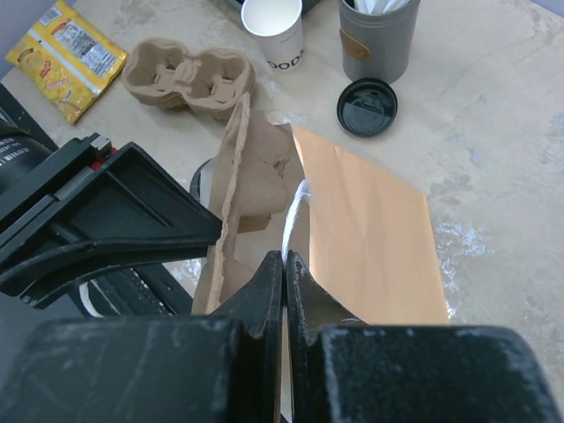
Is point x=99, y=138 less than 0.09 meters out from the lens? no
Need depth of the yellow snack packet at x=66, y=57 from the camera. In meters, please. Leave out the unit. 0.665
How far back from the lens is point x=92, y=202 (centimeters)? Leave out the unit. 19.7
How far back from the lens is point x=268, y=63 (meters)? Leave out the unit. 0.602
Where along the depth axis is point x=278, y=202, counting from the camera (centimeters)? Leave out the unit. 24.1
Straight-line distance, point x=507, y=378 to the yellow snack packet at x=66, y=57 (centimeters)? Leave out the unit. 84.4
